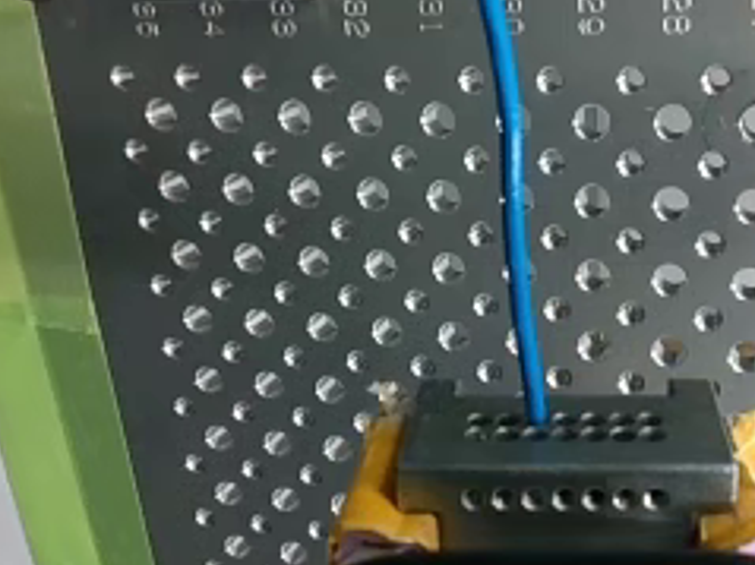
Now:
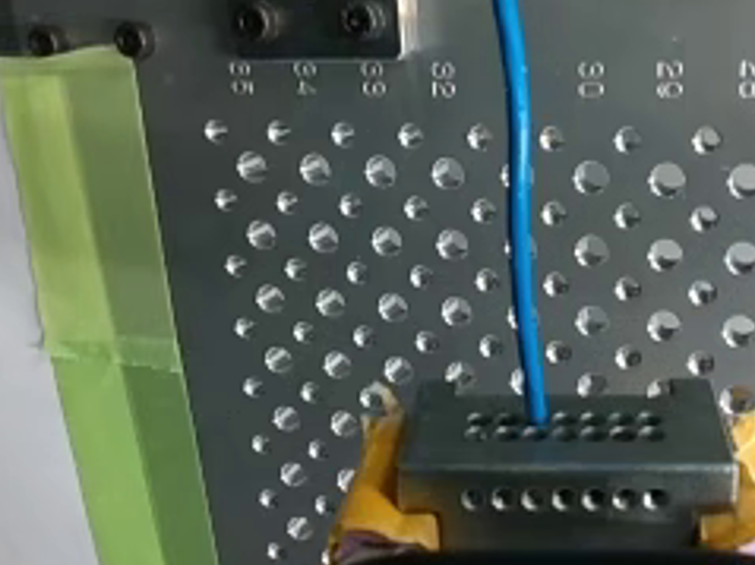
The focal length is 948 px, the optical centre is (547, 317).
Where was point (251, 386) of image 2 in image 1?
[170, 347]
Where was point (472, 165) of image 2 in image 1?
[390, 109]
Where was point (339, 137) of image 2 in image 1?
[250, 81]
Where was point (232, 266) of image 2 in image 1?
[145, 221]
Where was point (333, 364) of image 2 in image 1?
[254, 322]
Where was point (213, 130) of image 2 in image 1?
[119, 76]
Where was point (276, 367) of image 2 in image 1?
[195, 326]
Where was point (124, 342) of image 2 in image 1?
[38, 302]
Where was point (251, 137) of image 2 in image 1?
[159, 83]
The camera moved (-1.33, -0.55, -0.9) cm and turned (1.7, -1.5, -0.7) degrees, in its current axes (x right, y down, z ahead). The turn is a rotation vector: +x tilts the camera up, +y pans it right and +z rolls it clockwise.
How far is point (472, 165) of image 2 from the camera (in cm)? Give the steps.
In image 1: (390, 109)
Lens distortion: small
Corrected for the turn = (390, 109) rotated by (-1.7, 1.5, 0.7) degrees = (419, 137)
Parallax in x = 419 - 472 = -53 px
Pixels from centre = 419 - 547 = -128 px
Depth = (focal length × move right - pixels from centre × move ahead) / parallax = (948 × (-1.33) - (-128) × (-0.9)) / (-53) = (-1260.84 - 115.2) / (-53) = -1376.04 / (-53) = 26.0 cm
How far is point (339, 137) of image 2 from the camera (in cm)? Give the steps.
In image 1: (250, 81)
Lens distortion: small
Corrected for the turn = (250, 81) rotated by (-1.7, 1.5, 0.7) degrees = (282, 109)
Parallax in x = 282 - 339 = -57 px
Pixels from centre = 282 - 547 = -265 px
Depth = (focal length × move right - pixels from centre × move ahead) / parallax = (948 × (-1.33) - (-265) × (-0.9)) / (-57) = (-1260.84 - 238.5) / (-57) = -1499.34 / (-57) = 26.3 cm
